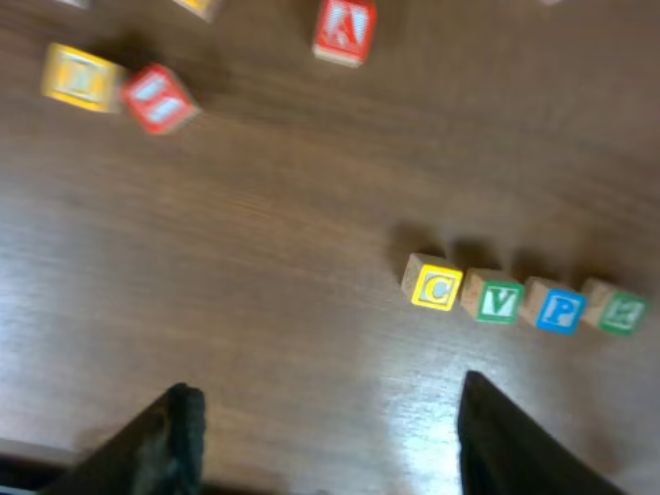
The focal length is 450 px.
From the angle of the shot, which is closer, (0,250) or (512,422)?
(512,422)

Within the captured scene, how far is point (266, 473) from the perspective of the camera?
37.5 centimetres

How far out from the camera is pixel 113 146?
292mm

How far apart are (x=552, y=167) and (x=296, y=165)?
0.183 meters

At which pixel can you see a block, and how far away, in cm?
(344,28), 25.8 cm

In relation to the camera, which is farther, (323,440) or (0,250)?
(323,440)

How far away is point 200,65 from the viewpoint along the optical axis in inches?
11.16

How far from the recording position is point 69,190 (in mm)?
297

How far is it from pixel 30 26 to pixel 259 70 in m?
0.142

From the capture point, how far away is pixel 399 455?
0.382 m

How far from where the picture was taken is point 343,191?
0.314 meters

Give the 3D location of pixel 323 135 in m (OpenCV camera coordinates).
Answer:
(-0.004, -0.076, 0.303)

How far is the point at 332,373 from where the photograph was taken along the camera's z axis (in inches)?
13.92

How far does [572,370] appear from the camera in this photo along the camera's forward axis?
0.374 meters

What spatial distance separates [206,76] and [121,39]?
0.184 ft

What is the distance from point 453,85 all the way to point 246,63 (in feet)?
0.452

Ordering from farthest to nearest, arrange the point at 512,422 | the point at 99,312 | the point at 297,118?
the point at 99,312
the point at 297,118
the point at 512,422

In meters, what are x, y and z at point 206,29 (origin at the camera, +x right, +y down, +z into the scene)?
(-0.078, -0.137, 0.278)
